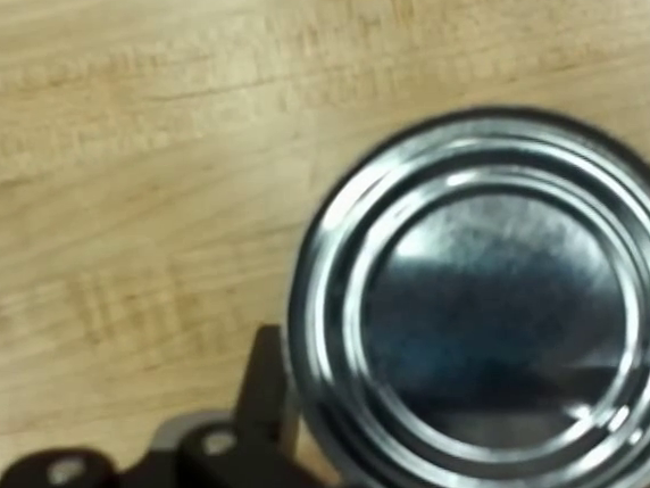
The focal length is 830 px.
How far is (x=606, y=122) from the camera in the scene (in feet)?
0.667

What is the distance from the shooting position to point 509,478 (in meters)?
0.136

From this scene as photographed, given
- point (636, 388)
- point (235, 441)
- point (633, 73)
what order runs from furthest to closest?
1. point (633, 73)
2. point (636, 388)
3. point (235, 441)

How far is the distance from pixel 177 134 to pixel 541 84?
0.091 metres

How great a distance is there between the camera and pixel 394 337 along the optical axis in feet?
0.453

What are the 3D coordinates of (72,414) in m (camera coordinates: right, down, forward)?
(-0.062, 0.042, 0.210)

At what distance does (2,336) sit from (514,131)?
14.1cm

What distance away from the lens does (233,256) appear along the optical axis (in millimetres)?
209

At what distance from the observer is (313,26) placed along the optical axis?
210 mm

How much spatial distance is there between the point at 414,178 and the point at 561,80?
87 millimetres

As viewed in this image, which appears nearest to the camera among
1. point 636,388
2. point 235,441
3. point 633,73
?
point 235,441

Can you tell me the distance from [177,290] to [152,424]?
0.034 m

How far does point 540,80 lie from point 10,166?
13.4 cm

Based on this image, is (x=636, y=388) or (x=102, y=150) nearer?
(x=636, y=388)

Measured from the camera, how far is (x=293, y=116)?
209 millimetres

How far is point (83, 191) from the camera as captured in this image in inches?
8.35

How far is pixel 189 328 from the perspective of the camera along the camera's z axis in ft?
0.685

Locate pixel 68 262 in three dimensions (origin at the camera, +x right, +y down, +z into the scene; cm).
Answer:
(-6.3, 0.5, 21.2)

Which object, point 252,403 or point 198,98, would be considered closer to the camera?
point 252,403

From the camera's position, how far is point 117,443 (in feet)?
0.685

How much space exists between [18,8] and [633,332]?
0.167 metres

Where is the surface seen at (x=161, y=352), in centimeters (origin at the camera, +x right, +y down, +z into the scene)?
(-4.0, 2.7, 20.9)

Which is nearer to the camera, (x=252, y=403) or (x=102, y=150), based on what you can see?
(x=252, y=403)
